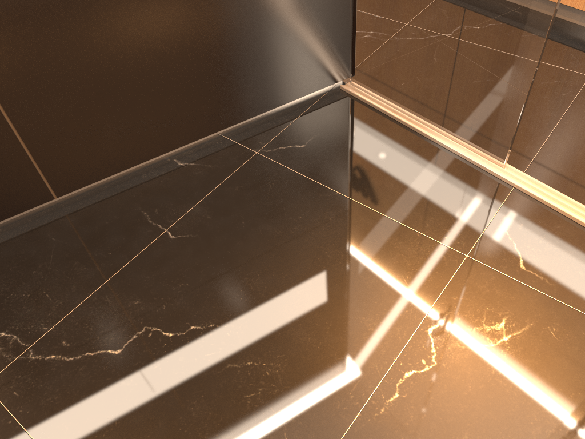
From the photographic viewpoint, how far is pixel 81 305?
1.79 meters

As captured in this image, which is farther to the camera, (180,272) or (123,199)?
(123,199)

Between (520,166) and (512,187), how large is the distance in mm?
131

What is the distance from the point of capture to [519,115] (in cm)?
187

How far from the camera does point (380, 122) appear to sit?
7.68 ft

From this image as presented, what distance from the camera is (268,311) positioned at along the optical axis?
1722 mm

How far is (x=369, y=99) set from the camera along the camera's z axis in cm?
245

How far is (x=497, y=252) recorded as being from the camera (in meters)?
1.82

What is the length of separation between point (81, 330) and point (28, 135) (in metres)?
0.74

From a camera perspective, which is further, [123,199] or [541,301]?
[123,199]

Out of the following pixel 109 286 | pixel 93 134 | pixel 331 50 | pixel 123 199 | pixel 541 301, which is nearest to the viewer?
pixel 541 301

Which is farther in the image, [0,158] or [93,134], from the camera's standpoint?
[93,134]

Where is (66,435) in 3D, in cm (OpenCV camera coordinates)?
(-67, 64, 149)

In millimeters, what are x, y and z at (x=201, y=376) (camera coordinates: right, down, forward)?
(-285, 492, 1584)

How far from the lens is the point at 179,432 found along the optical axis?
1.48 m

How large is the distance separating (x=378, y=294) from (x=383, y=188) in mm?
510

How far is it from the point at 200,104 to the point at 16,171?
0.76 metres

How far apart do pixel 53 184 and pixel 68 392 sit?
86 centimetres

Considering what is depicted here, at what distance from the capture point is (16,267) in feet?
6.32

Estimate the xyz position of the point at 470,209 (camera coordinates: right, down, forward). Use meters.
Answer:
(0.69, -0.04, 1.96)

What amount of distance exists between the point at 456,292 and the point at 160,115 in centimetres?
134

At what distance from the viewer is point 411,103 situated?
7.45 ft

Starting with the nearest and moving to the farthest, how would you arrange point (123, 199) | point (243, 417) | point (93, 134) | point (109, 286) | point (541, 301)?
point (243, 417) → point (541, 301) → point (109, 286) → point (93, 134) → point (123, 199)
